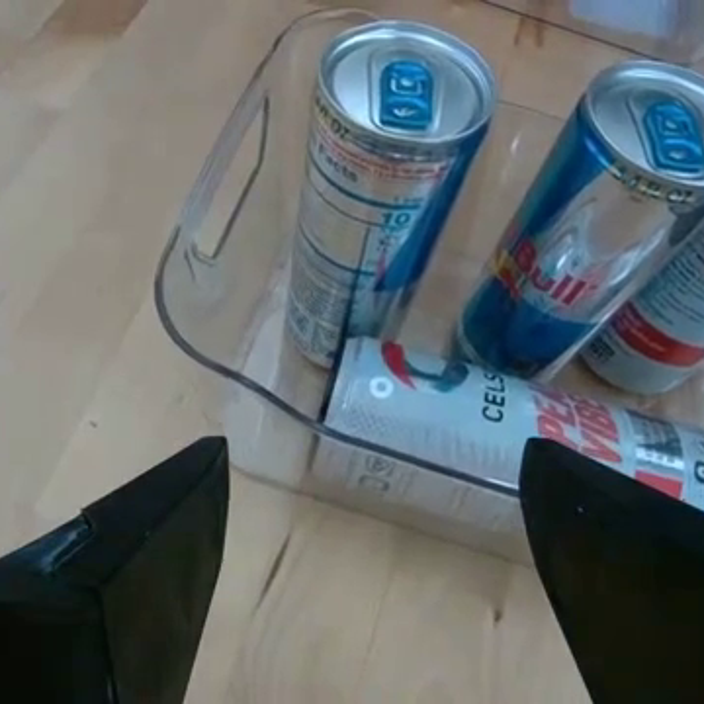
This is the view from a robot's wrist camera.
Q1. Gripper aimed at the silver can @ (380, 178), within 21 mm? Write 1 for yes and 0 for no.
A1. 0

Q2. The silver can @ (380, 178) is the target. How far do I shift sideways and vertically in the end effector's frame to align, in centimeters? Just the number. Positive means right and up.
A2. (1.4, 4.1)

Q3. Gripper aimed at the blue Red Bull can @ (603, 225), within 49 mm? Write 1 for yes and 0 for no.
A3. 0

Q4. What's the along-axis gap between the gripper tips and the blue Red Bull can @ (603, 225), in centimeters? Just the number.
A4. 10.9

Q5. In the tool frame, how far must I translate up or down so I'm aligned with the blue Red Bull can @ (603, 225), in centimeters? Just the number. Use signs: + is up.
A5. 2.6

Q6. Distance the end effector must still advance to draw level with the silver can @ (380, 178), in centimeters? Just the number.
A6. 9.8

